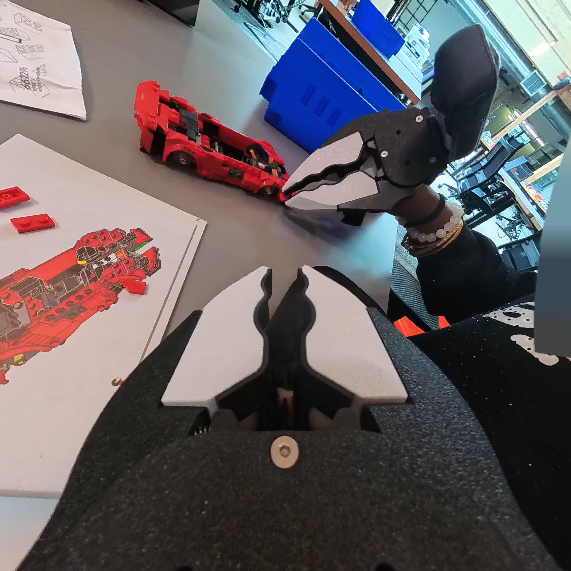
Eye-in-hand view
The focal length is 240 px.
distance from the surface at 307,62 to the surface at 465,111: 23.4 centimeters
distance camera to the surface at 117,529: 4.0 centimeters
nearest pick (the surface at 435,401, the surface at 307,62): The surface at 435,401
